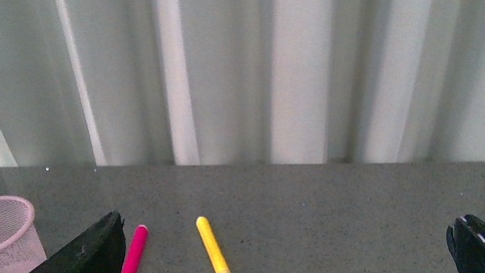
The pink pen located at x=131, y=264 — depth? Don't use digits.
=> forty-five centimetres
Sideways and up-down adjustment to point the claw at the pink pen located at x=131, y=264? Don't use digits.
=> left by fourteen centimetres, down by twenty-eight centimetres
